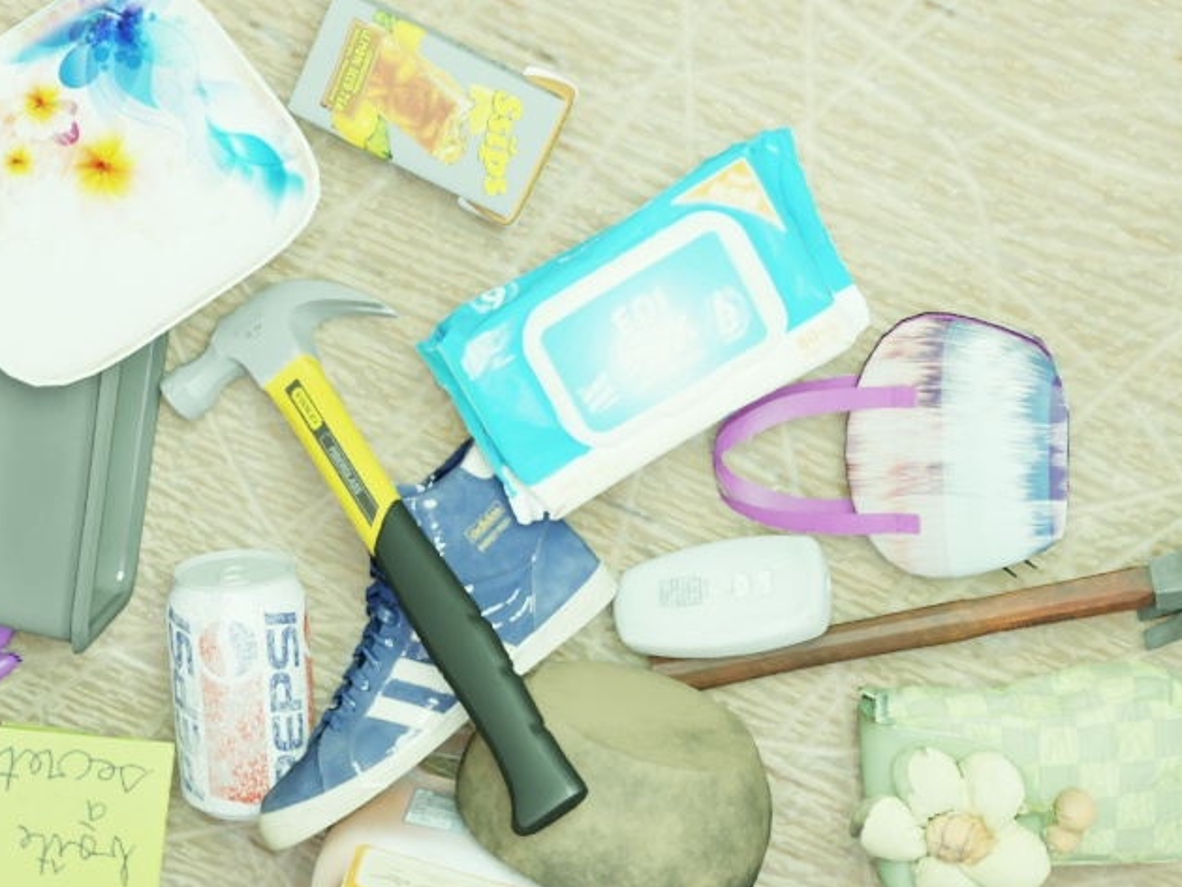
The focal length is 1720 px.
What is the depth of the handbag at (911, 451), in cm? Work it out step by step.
Edges: (711, 449), (1068, 449)
Real size across the view: about 18.0 cm
Size in pixels = 1068 - 711 = 357 px
Distance from the camera = focal length * real size / size in pixels = 1720 * 18.0 / 357 = 86.7 cm
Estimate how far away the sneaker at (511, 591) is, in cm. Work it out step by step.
Edges: (257, 827), (592, 549)
Real size across the view: about 22.8 cm
Size in pixels = sqrt((592 - 257)^2 + (827 - 549)^2) = 435 px
Distance from the camera = focal length * real size / size in pixels = 1720 * 22.8 / 435 = 90.2 cm
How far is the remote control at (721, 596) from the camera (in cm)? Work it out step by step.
Edges: (612, 614), (831, 583)
Real size across the view: about 11.6 cm
Size in pixels = sqrt((831 - 612)^2 + (614 - 583)^2) = 221 px
Distance from the camera = focal length * real size / size in pixels = 1720 * 11.6 / 221 = 90.3 cm
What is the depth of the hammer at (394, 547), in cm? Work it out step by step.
Edges: (215, 326), (587, 789)
Real size across the view: about 29.2 cm
Size in pixels = sqrt((587 - 215)^2 + (789 - 326)^2) = 594 px
Distance from the camera = focal length * real size / size in pixels = 1720 * 29.2 / 594 = 84.6 cm
